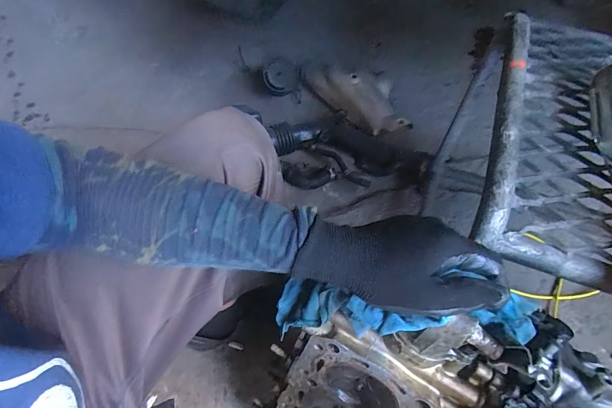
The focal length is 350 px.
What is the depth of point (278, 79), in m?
1.07
